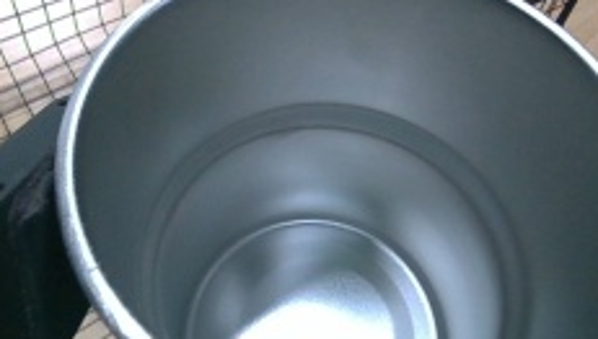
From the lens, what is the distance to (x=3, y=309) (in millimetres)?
73

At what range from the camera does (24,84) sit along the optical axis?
0.286m

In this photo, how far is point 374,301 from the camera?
118 millimetres

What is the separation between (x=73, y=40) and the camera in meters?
0.312

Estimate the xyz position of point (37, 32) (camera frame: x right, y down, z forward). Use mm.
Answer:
(-146, -77, 312)

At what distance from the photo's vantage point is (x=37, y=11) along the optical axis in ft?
1.058

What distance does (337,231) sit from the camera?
0.404 feet

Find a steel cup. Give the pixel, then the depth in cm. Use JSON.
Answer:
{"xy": [358, 203], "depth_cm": 12.1}

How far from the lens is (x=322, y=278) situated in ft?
0.397

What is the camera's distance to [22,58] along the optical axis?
29.4cm

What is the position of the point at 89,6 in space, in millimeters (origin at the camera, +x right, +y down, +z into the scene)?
(-124, -97, 330)
